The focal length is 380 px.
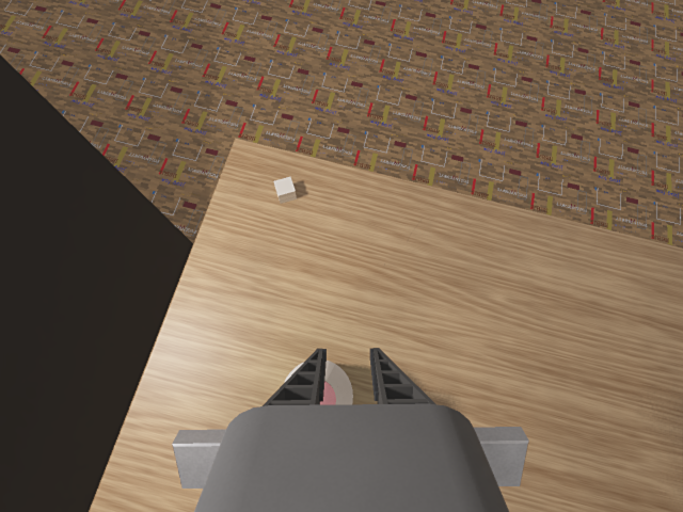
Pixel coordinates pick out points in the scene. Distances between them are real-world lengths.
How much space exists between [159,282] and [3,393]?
0.46 m

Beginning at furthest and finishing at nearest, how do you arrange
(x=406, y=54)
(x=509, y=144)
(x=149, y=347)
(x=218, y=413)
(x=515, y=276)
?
(x=406, y=54), (x=509, y=144), (x=149, y=347), (x=515, y=276), (x=218, y=413)

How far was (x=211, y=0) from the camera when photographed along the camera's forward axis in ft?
5.74

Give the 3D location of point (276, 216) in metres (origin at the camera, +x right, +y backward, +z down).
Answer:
(-0.084, -0.489, -0.052)

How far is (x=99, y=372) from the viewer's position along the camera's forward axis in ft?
2.91

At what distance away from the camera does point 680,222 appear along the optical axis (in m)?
1.52

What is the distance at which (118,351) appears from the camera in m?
0.95

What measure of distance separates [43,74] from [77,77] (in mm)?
142

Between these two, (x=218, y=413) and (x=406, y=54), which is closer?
(x=218, y=413)

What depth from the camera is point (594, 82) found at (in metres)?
1.71

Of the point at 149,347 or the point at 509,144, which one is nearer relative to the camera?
the point at 149,347

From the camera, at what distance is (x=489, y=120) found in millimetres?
1624

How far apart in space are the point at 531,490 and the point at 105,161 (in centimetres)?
85.8

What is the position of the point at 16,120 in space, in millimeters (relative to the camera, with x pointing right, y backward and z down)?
(-461, -535, -193)

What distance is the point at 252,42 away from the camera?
1.69 m

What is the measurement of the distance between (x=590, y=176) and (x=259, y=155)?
156.6 cm

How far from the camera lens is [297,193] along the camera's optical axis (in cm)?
50.0

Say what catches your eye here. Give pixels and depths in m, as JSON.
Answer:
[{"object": "block", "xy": [285, 190], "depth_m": 0.474}]
